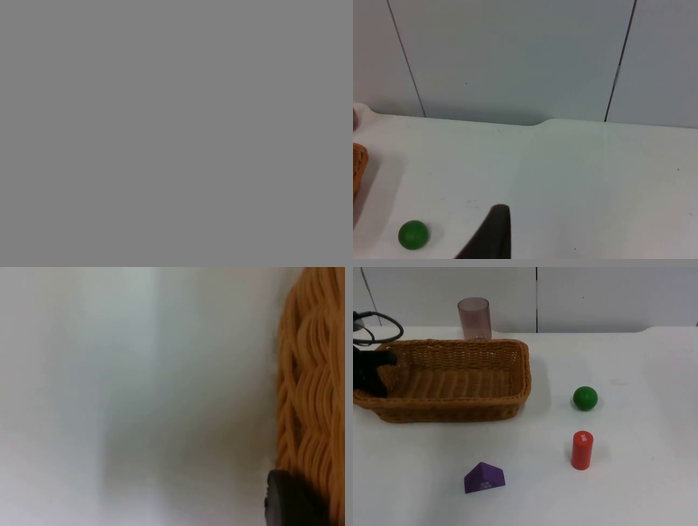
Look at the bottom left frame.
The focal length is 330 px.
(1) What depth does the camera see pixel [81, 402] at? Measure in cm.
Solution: I'd estimate 13.1 cm.
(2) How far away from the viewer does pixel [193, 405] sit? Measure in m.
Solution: Somewhere near 0.144 m.
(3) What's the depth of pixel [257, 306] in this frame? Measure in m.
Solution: It's 0.149 m away.
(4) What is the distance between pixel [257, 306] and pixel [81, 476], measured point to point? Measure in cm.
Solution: roughly 10.6 cm
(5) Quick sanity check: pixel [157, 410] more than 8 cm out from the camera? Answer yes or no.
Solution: Yes
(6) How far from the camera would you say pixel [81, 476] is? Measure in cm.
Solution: The depth is 13.3 cm.
